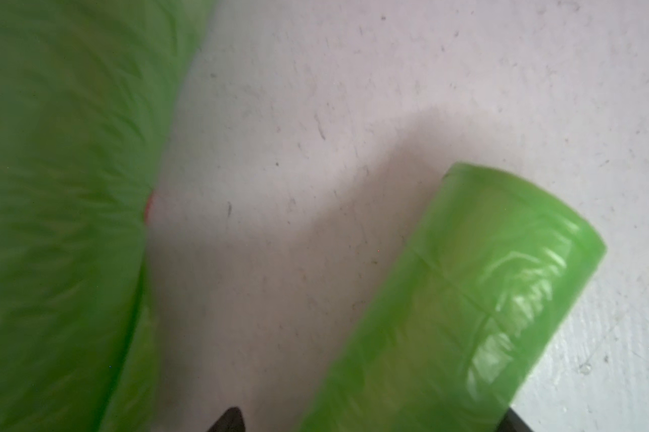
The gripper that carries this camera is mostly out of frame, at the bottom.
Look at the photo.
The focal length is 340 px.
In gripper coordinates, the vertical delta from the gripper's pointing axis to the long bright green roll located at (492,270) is 51mm up.
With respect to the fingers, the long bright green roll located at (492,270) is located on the right.
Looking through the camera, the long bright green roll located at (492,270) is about 70mm away.
